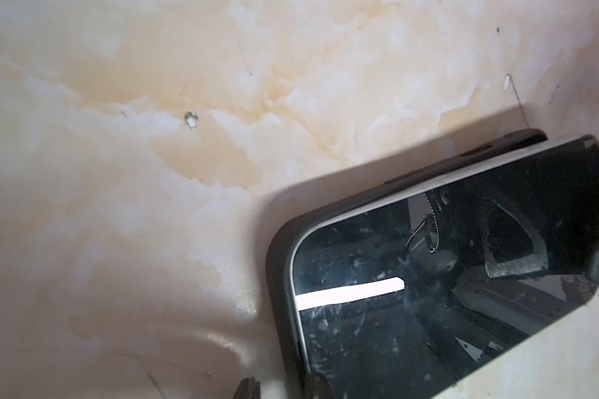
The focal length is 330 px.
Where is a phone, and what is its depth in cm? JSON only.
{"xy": [419, 275], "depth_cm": 11.2}
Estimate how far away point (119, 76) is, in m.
0.077
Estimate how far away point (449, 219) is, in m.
0.115
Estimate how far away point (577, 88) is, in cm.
18.0
